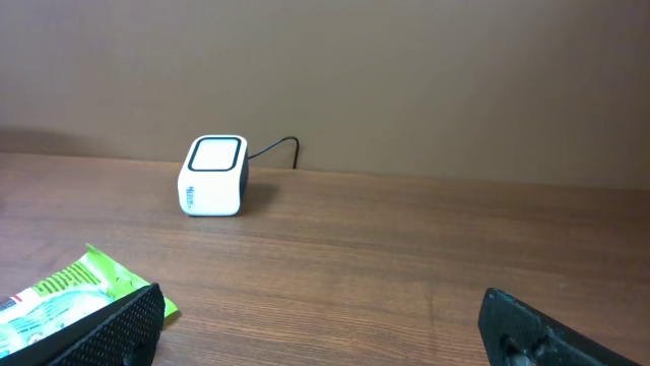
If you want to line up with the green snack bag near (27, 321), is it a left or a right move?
Left.
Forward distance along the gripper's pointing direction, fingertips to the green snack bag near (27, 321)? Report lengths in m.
0.112 metres.
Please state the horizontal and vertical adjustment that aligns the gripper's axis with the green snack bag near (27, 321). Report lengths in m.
Left by 0.228 metres and down by 0.132 metres.
